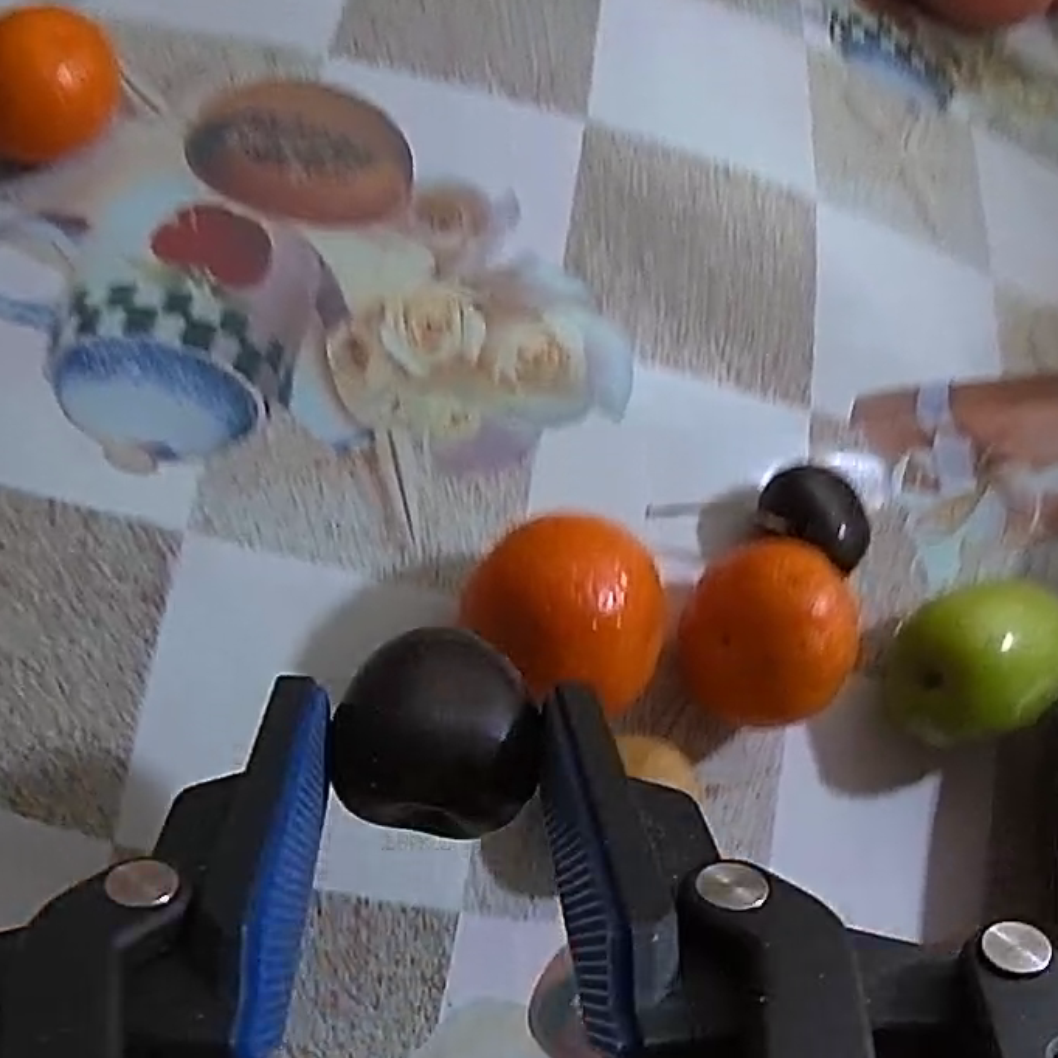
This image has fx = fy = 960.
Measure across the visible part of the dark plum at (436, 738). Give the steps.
True size ≈ 2.8 cm
Endpoints: (436, 627), (436, 836)
Size in pixels = 836 - 627 = 209 px
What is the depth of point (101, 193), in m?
0.201
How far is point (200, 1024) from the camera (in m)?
0.067
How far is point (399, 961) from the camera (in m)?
0.162
